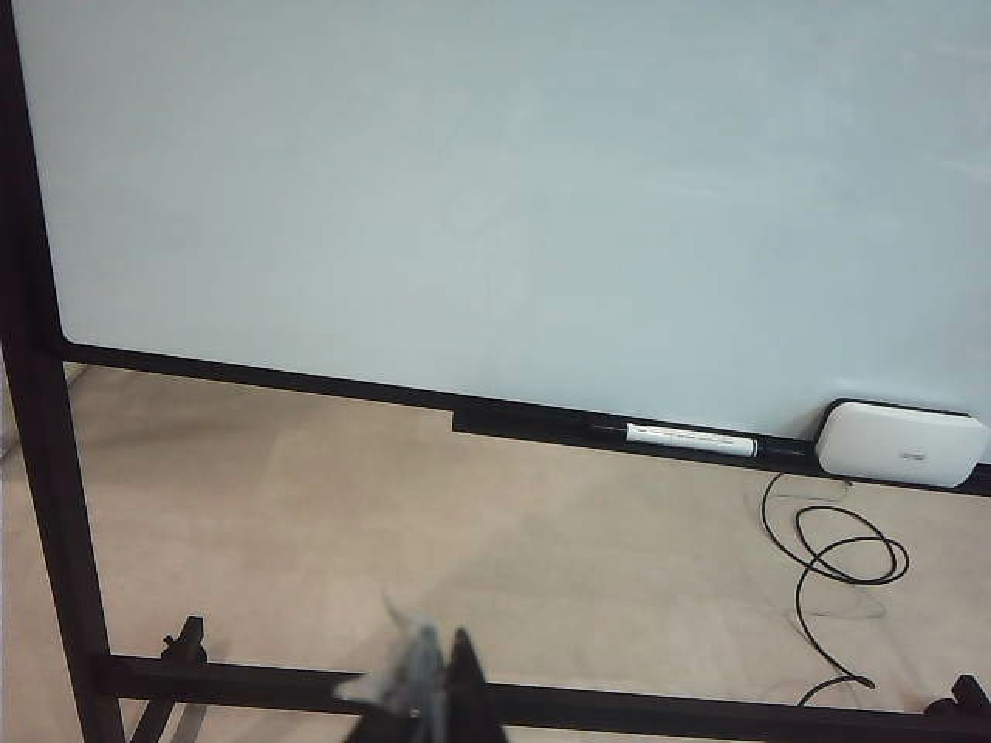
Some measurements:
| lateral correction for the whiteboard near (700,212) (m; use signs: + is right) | 0.139 |
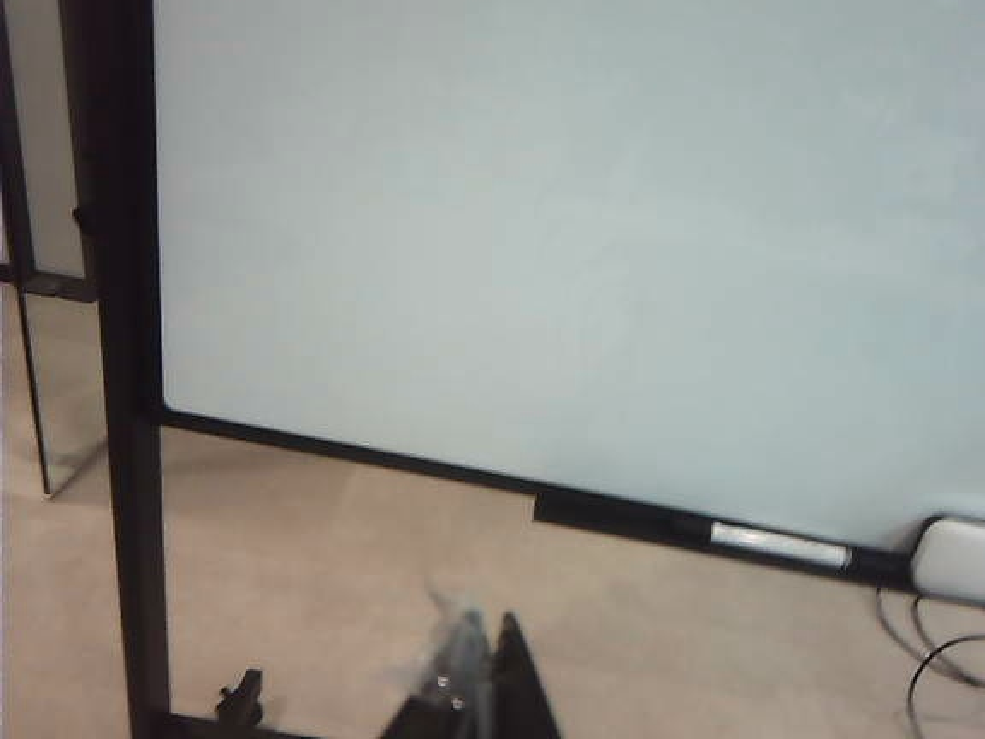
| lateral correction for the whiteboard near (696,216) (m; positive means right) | 0.095 |
